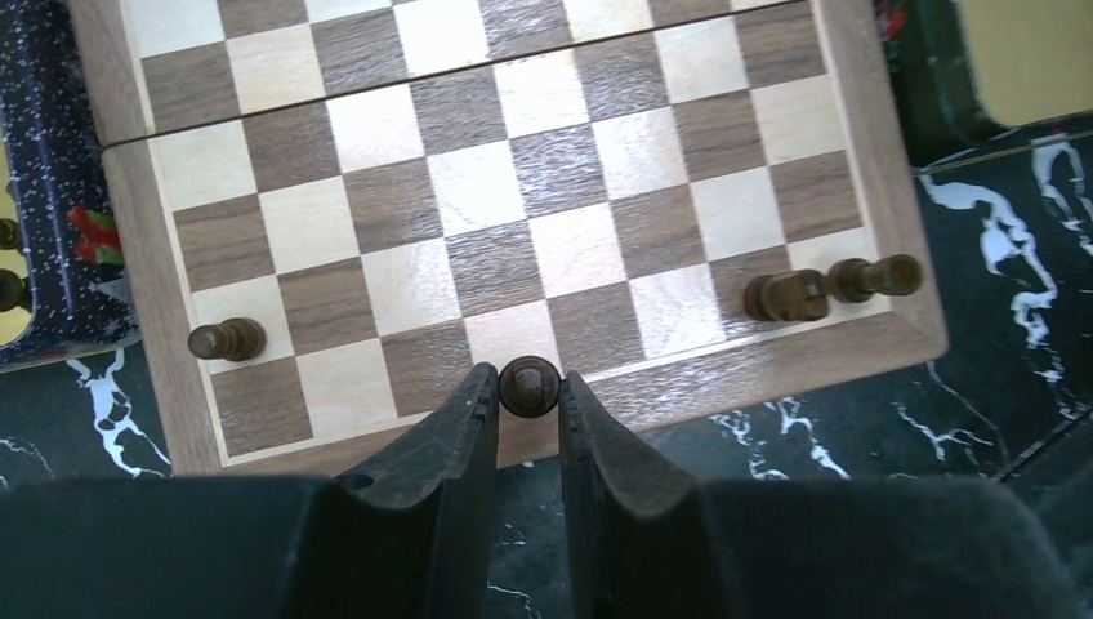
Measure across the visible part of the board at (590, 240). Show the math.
True size ~ 28.5 cm
Opposite edges: (145, 335), (907, 173)
Size in the image = sqrt((907 - 145)**2 + (335 - 173)**2) = 779 px
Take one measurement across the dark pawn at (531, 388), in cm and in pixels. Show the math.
True size ~ 1.5 cm
Opposite edges: (531, 356), (531, 417)
Size in the image = 417 - 356 = 61 px
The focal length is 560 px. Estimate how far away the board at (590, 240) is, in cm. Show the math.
Depth = focal length * true size / size in the image = 560 * 28.5 / 779 = 20.5 cm
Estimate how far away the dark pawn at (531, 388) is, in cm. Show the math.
Depth = focal length * true size / size in the image = 560 * 1.5 / 61 = 13.8 cm
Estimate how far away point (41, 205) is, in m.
0.173
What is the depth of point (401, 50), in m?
0.200
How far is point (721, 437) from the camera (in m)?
0.228
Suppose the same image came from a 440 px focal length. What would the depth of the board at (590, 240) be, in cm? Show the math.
Depth = focal length * true size / size in the image = 440 * 28.5 / 779 = 16.1 cm
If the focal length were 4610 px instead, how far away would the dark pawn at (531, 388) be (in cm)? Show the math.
Depth = focal length * true size / size in the image = 4610 * 1.5 / 61 = 113.4 cm
